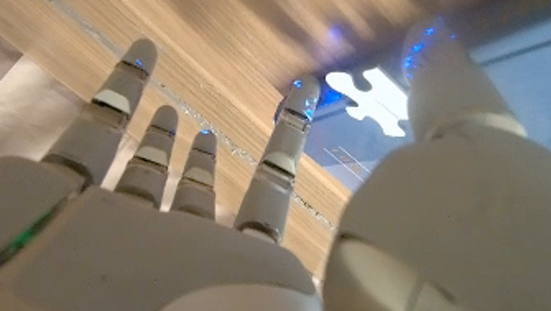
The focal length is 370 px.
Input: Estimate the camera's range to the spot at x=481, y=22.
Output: It's 12.9 cm away.
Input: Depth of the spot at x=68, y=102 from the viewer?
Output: 52.4 cm.
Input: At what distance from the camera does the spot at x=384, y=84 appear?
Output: Around 15.3 cm.
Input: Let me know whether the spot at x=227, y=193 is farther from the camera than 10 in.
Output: Yep.
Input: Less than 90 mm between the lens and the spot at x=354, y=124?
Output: Nope.
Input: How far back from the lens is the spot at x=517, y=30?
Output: Somewhere near 11.5 cm.
